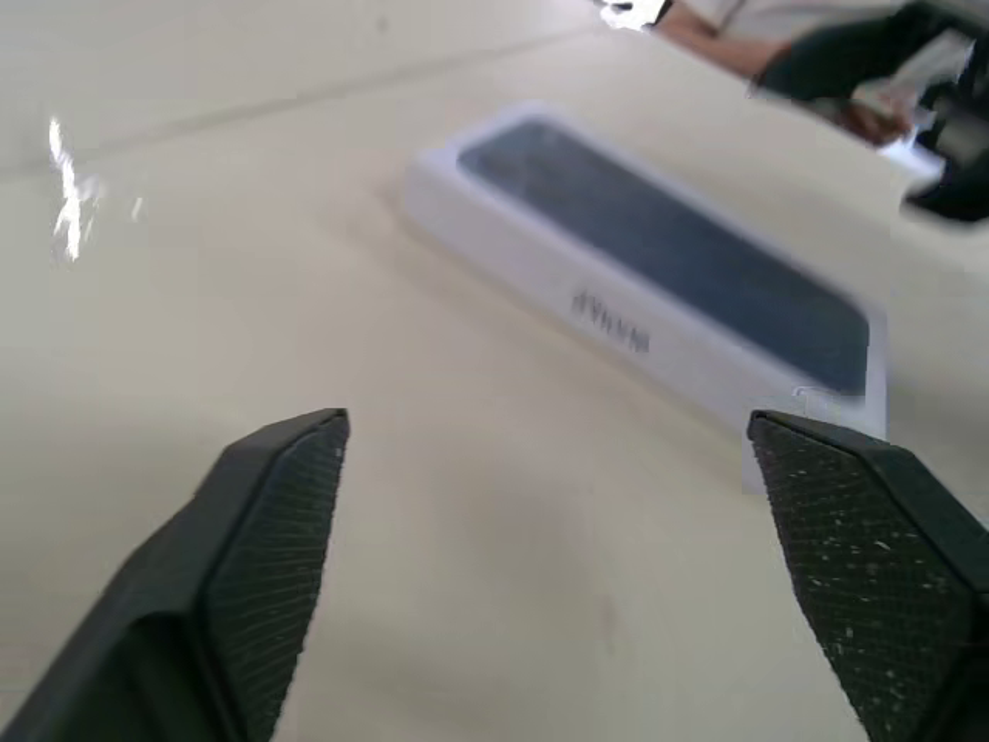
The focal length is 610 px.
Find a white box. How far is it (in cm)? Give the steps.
Location: (685, 348)
Endpoints: (450, 143), (886, 420)
Size in pixels = sqrt((886 - 450)**2 + (420 - 143)**2) = 517 px
Actual size ~ 17.2 cm
Distance from the camera = focal length * actual size / size in pixels = 610 * 17.2 / 517 = 20.3 cm
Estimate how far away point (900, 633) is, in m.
0.07
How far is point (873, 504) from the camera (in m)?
0.07
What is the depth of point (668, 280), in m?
0.20
